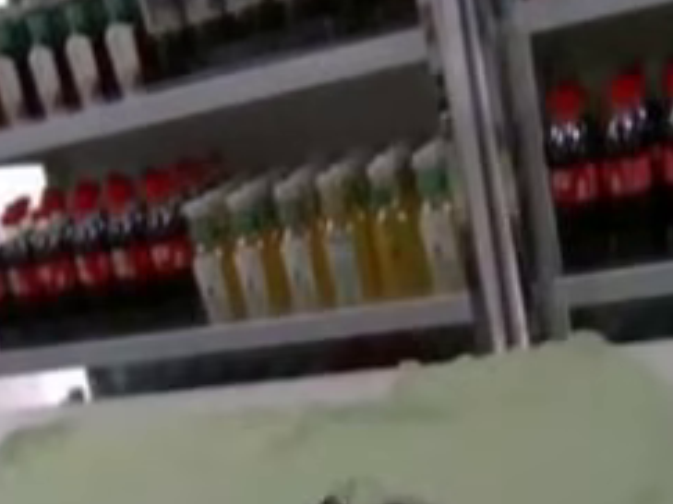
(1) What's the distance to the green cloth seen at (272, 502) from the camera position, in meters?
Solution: 0.547 meters
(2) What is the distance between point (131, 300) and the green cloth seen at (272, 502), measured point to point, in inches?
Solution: 38.8 inches
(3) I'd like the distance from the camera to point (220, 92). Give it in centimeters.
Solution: 137.9 centimeters
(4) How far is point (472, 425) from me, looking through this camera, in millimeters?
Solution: 603 millimeters
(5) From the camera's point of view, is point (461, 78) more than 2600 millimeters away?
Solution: no
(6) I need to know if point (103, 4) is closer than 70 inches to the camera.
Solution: yes
